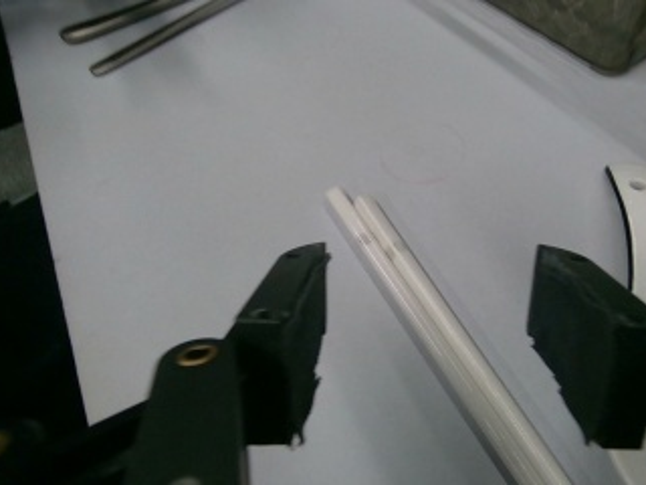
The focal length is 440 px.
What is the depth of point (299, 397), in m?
0.079
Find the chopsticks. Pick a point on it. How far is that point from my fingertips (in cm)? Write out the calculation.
Where the fingertips would meet: pixel (419, 268), depth: about 11.2 cm
Chopsticks: pixel (433, 312), depth: about 16.0 cm
Ahead = object depth - fingertip depth = 16.0 - 11.2 = 4.8 cm
Right of the fingertips: about 0.9 cm
Down from the fingertips: about 1.9 cm
Straight-line distance = sqrt(ahead^2 + right^2 + down^2) = sqrt(4.8^2 + 0.9^2 + 1.9^2) = 5.2 cm
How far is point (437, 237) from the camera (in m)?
0.178
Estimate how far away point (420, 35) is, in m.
0.252
